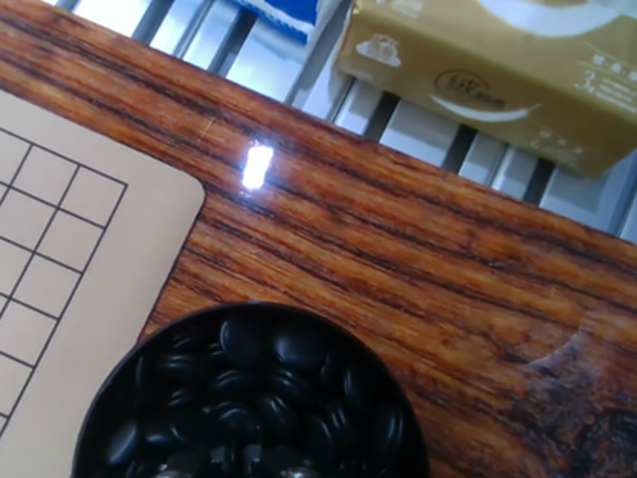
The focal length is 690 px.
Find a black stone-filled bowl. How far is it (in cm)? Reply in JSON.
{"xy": [251, 374], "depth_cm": 26.0}
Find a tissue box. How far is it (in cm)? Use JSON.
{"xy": [546, 71], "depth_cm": 27.6}
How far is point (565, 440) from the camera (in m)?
0.30
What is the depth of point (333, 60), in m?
0.32
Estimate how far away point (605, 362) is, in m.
0.31
